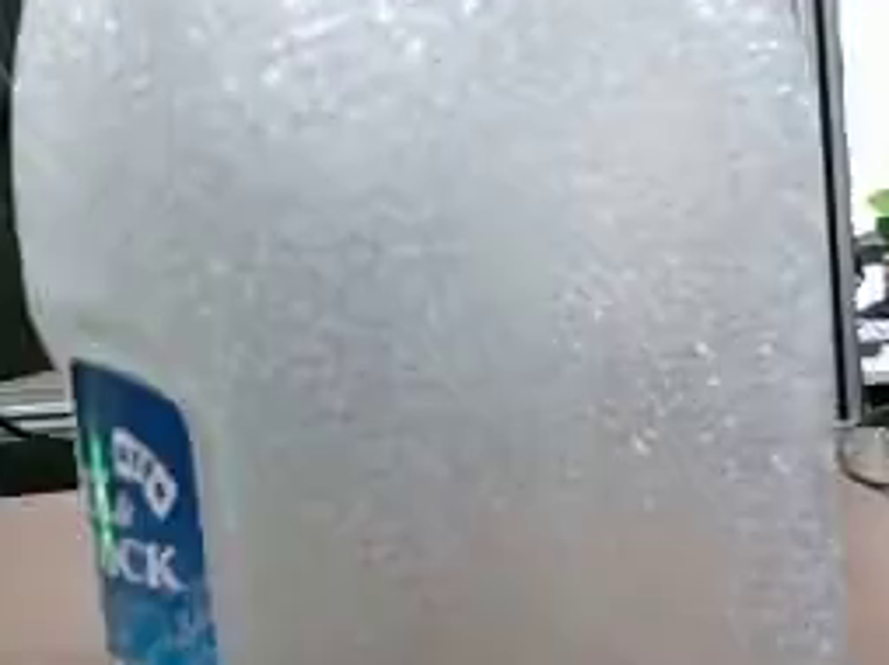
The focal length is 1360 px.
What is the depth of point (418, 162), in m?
0.11
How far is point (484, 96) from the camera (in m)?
0.11
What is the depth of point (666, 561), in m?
0.12
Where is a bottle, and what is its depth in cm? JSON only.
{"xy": [460, 495], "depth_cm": 11.6}
